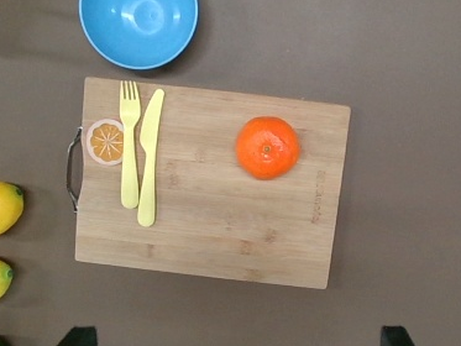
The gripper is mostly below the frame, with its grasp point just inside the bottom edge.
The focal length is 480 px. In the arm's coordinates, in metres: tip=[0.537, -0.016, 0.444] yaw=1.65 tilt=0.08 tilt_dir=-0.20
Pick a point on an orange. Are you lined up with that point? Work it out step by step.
Orange: pixel (268, 143)
Spot straight below the gripper: (269, 155)
Gap right in the image ≈ -0.001 m
Gap up in the image ≈ 0.013 m
Image right, in the arm's axes = (cos(yaw), sin(yaw)) = (cos(1.65), sin(1.65)) = (-0.079, 0.997)
Image up, in the arm's axes = (-sin(yaw), cos(yaw)) = (-0.997, -0.079)
Move = gap right × image right + gap up × image up = -0.001 × (-0.079, 0.997) + 0.013 × (-0.997, -0.079) = (-0.013, -0.002) m
Goal = tip + move = (0.537, -0.016) + (-0.013, -0.002) = (0.524, -0.018) m
Length of the move = √((-0.013)² + (-0.002)²) = 0.013 m
Lined up (within 0.02 m)? 0.013 < 0.02, so yes
